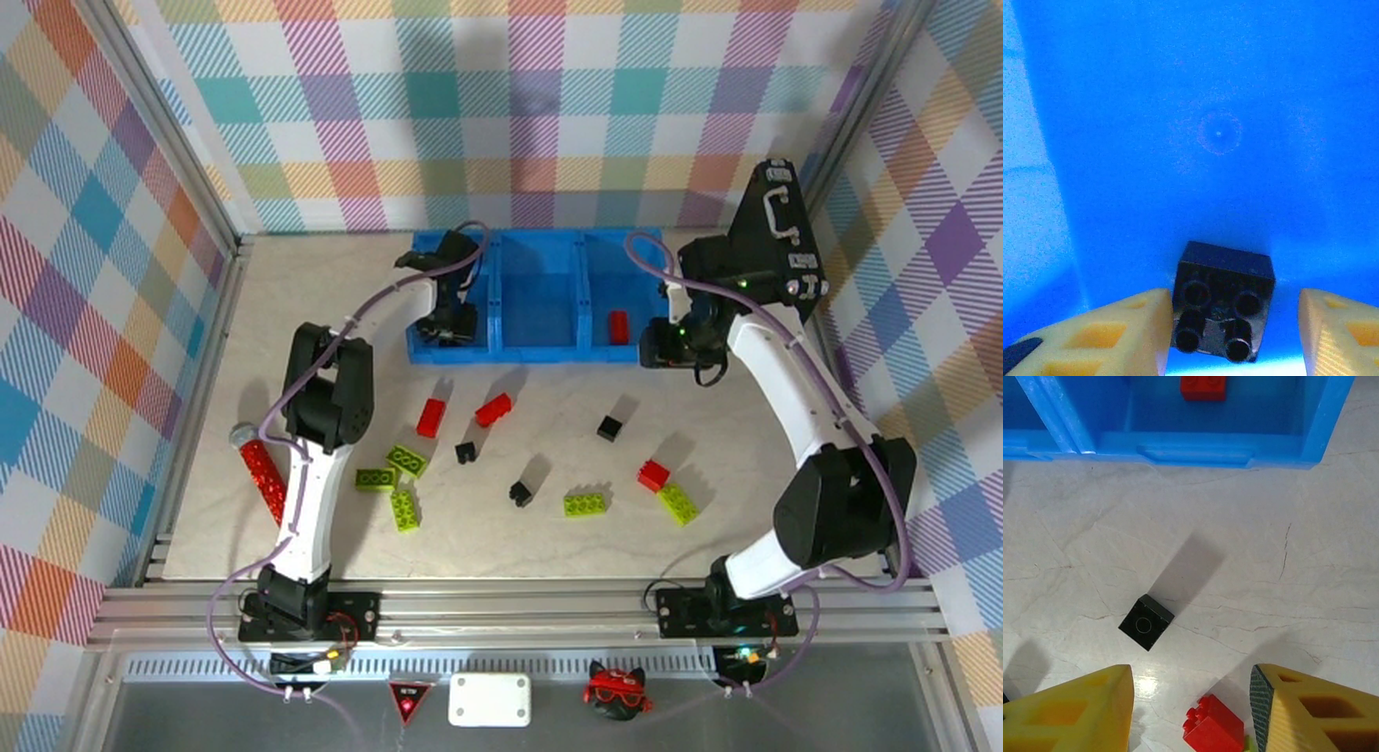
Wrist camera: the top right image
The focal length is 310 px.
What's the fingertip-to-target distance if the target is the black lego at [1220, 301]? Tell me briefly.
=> Measured from the fingertips, the black lego at [1220, 301] is 0.5 centimeters away.
